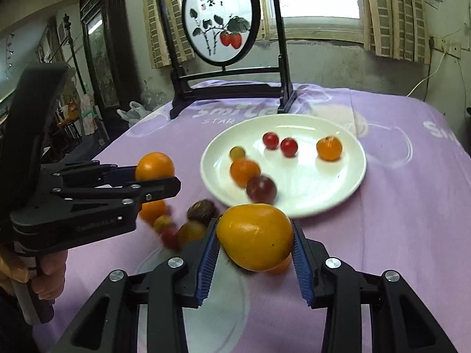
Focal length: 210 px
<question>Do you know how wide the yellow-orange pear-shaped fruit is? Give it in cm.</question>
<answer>3.9</answer>
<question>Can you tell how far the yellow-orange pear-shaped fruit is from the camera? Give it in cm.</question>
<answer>9.3</answer>
